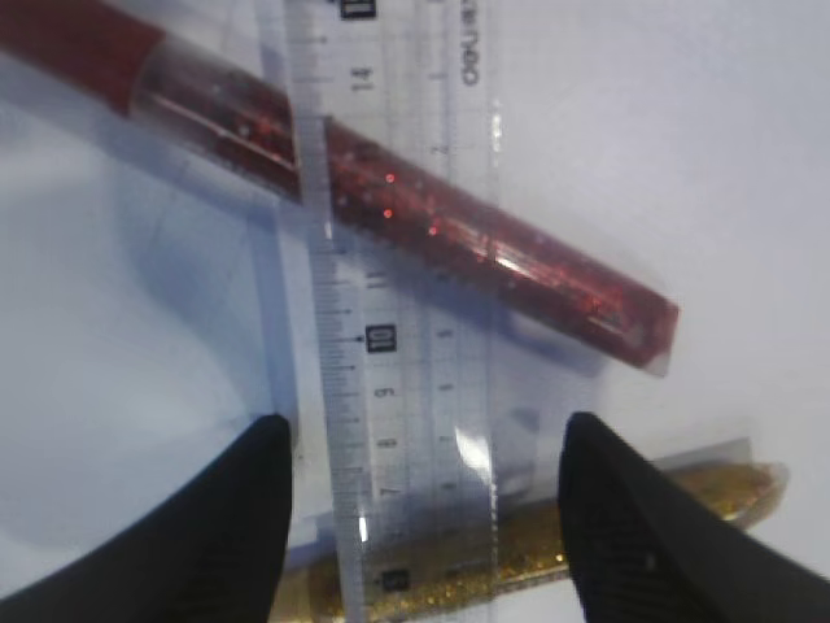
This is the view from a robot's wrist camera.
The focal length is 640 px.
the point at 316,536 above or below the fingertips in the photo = below
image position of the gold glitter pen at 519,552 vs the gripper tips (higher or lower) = lower
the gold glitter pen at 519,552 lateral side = right
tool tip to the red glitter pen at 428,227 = 46 millimetres
